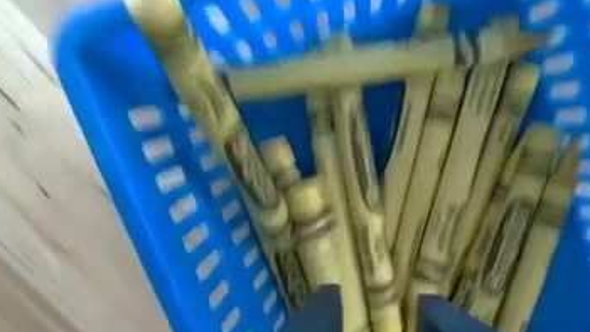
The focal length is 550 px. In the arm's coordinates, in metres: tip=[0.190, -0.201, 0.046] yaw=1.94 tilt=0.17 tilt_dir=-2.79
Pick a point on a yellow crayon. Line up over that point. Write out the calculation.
Yellow crayon: pixel (356, 312)
Where the gripper would land: (386, 284)
Error right in the image ≈ -0.007 m
Error up in the image ≈ -0.006 m
Image right, in the arm's axes = (cos(yaw), sin(yaw)) = (cos(1.94), sin(1.94)) = (-0.361, 0.933)
Image up, in the arm's axes = (-sin(yaw), cos(yaw)) = (-0.933, -0.361)
Move = error right · image right + error up · image up = -0.007 · (-0.361, 0.933) + (-0.006) · (-0.933, -0.361) = (0.008, -0.004) m
Target = tip + move = (0.190, -0.201) + (0.008, -0.004) = (0.198, -0.205) m
Length of the move = √(0.008² + (-0.004)²) = 0.009 m
Already lined up (within 0.02 m)? 0.009 < 0.02, so yes
